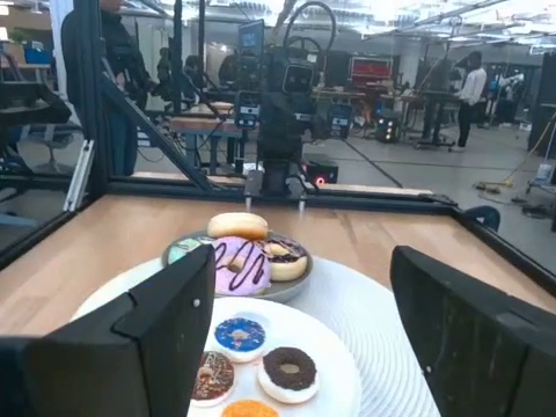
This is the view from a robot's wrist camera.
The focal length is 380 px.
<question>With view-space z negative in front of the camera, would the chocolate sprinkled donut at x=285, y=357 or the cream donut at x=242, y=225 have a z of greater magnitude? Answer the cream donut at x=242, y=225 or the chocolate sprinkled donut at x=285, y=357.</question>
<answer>the cream donut</answer>
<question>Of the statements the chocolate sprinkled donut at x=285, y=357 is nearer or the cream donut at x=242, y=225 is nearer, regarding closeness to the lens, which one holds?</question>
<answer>the chocolate sprinkled donut is nearer</answer>
